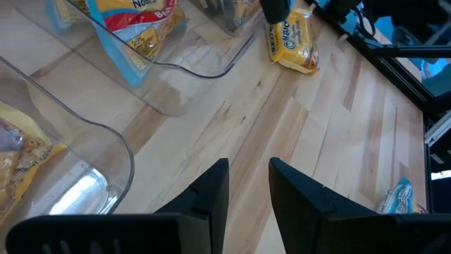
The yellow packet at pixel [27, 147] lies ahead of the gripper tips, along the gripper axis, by 7 cm.
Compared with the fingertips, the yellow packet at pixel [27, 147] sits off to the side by 17 cm to the left.
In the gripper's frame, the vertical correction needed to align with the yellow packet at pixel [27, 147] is 2 cm down.
